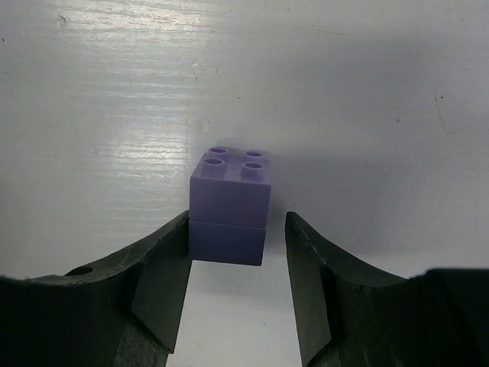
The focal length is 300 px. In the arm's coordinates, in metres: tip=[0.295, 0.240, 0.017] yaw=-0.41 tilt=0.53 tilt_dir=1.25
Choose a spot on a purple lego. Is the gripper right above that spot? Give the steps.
Purple lego: at (229, 200)
Going straight down, the gripper lands at: (239, 218)
Error right in the picture ≈ -0.001 m
Error up in the picture ≈ 0.022 m
Picture right, in the arm's axes = (cos(yaw), sin(yaw)) = (cos(-0.41), sin(-0.41)) = (0.917, -0.399)
Picture up, in the arm's axes = (-sin(yaw), cos(yaw)) = (0.399, 0.917)
Move = error right × picture right + error up × picture up = -0.001 × (0.917, -0.399) + 0.022 × (0.399, 0.917) = (0.008, 0.021) m
Goal = tip + move = (0.295, 0.240) + (0.008, 0.021) = (0.303, 0.261) m
Length of the move = √(0.008² + 0.021²) = 0.022 m
Lined up (within 0.02 m)? 0.022 ≥ 0.02, so no
